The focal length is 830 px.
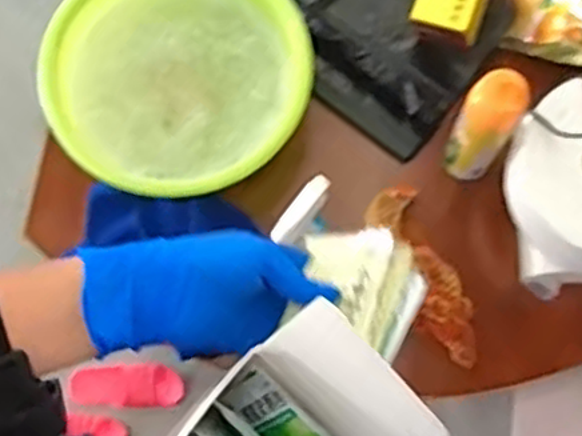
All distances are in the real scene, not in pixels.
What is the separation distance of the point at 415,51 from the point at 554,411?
687 mm

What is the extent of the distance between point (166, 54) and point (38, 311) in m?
0.695

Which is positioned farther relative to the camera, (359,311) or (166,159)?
(166,159)

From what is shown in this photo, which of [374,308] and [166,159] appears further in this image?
[166,159]

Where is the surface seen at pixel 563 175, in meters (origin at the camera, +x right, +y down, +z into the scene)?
(0.315, -0.049, 0.940)

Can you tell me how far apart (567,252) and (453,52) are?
0.341 meters

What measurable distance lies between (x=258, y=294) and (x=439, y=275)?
1.971 ft

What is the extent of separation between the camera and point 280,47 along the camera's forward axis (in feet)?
3.514

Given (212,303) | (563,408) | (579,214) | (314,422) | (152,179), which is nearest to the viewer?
(314,422)

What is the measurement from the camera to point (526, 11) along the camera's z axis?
109.4 centimetres

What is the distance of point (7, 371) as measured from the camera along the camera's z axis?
44.6 centimetres

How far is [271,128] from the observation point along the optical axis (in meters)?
1.049

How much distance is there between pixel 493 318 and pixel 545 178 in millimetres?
208

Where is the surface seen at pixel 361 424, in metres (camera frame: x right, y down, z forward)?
(0.036, 0.105, 0.413)

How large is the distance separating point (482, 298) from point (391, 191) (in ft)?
0.603

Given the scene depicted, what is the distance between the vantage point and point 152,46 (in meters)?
1.099

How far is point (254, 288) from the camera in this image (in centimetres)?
48.7

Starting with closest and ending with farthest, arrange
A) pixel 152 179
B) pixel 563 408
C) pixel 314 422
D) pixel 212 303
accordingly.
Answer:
pixel 314 422
pixel 212 303
pixel 152 179
pixel 563 408

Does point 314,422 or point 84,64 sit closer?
point 314,422

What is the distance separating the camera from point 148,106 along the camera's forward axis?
3.550 ft

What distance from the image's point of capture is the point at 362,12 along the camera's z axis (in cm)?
117.4

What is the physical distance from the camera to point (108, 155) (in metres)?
1.050

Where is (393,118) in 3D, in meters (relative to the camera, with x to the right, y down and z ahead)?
(0.138, -0.133, 1.109)
